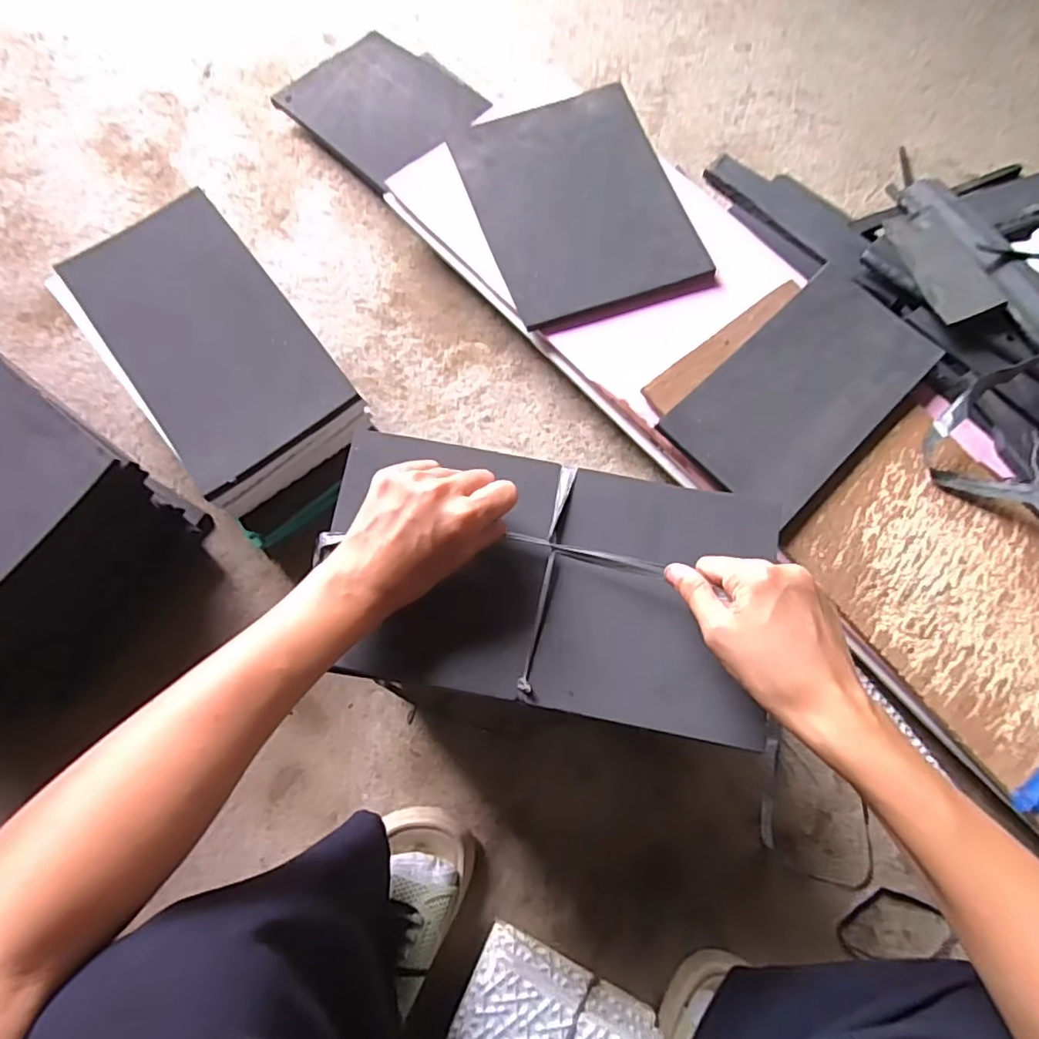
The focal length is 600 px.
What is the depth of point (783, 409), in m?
0.595
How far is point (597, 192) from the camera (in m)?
0.665
